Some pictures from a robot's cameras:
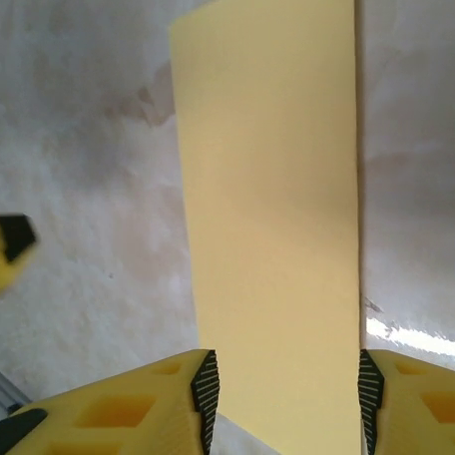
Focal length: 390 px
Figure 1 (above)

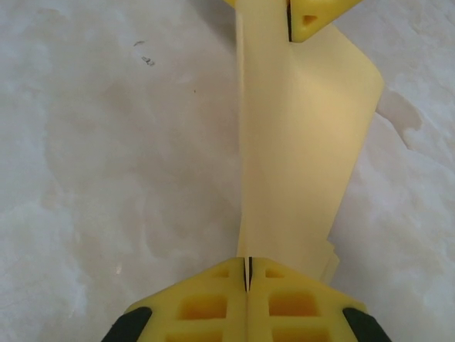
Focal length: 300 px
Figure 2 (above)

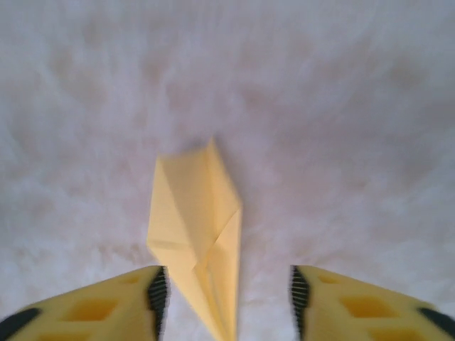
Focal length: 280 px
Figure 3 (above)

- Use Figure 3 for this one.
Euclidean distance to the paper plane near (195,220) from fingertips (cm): 19.4
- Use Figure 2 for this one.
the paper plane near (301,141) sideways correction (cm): right by 2.2
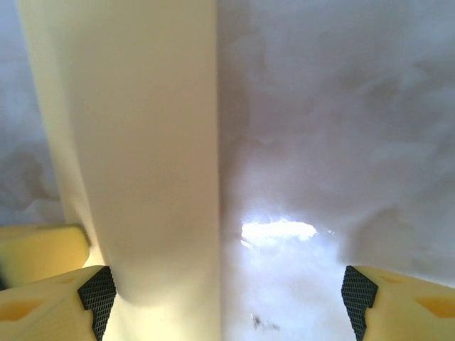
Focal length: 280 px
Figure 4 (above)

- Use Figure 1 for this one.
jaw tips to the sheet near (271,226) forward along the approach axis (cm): 7.2
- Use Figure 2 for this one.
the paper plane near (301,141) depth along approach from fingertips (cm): 4.7
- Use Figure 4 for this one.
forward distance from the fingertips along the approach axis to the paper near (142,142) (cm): 2.9
